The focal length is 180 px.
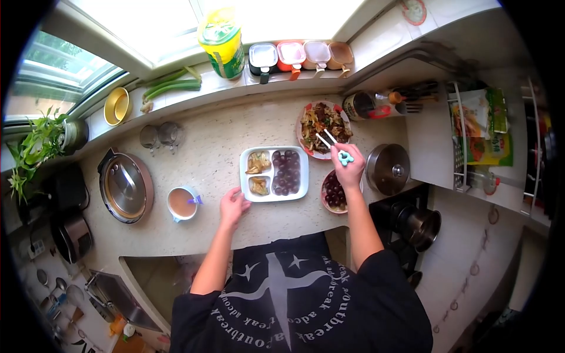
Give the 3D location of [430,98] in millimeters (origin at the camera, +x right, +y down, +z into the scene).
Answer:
(491, -236, 388)

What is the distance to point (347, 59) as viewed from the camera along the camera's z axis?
413 millimetres

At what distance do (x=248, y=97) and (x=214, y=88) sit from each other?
14.0 centimetres

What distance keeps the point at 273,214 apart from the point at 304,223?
0.413 feet

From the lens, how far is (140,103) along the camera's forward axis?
15.77 inches

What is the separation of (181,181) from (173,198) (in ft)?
0.25

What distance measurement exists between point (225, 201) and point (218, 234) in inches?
4.76

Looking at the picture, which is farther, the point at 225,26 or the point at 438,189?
the point at 438,189

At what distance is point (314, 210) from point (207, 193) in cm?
40.8

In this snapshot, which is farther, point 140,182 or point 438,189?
point 438,189

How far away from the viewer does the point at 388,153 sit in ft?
1.97

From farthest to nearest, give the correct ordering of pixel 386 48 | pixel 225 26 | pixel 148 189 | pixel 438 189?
pixel 438 189 → pixel 148 189 → pixel 386 48 → pixel 225 26

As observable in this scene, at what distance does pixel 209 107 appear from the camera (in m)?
0.53

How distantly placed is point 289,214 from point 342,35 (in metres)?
0.62

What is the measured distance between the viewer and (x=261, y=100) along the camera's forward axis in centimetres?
56.6

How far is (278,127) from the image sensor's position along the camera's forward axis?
0.62 m

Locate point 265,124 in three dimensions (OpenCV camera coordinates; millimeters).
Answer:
(-42, -165, 613)

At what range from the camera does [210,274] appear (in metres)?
0.38

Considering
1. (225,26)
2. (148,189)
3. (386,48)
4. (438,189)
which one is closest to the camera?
(225,26)

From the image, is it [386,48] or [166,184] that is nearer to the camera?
[386,48]

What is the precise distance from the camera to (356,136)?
67.1 centimetres

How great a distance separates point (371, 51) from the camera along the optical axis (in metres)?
0.32

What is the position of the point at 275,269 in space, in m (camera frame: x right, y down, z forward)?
(-0.004, 0.228, 0.386)
